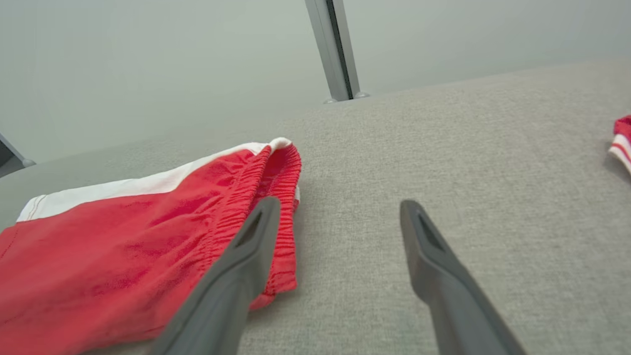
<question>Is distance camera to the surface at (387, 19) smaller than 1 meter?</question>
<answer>yes</answer>
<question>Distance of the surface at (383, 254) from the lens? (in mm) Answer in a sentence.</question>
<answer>From the viewpoint of this photo, the surface at (383, 254) is 169 millimeters away.</answer>
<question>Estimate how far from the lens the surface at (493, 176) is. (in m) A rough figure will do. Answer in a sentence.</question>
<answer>The estimated depth of the surface at (493, 176) from the camera is 0.19 meters.</answer>
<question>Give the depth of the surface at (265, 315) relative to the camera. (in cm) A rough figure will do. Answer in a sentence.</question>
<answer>The depth of the surface at (265, 315) is 16 centimeters.</answer>
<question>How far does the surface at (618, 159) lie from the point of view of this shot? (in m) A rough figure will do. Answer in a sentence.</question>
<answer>From where the picture was taken, the surface at (618, 159) is about 0.17 meters away.</answer>
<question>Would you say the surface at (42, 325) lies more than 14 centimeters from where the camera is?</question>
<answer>yes</answer>
